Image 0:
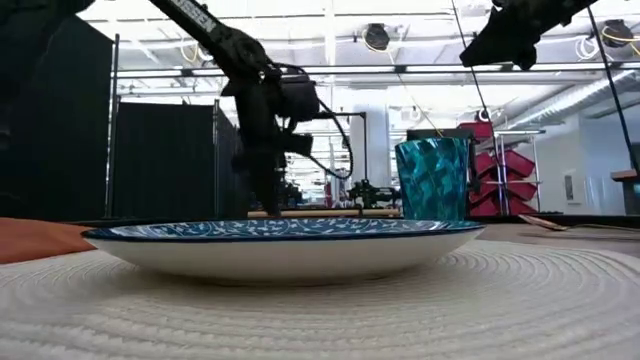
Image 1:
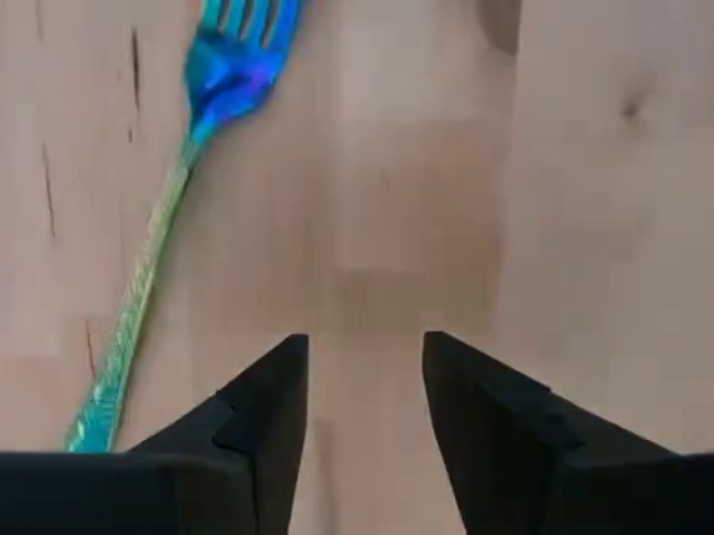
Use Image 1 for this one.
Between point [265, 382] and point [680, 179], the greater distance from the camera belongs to point [680, 179].
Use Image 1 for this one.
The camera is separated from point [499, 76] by 124 millimetres.
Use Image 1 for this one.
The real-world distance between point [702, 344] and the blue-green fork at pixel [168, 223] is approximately 148 millimetres.
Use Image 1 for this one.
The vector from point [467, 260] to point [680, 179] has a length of 56 millimetres.
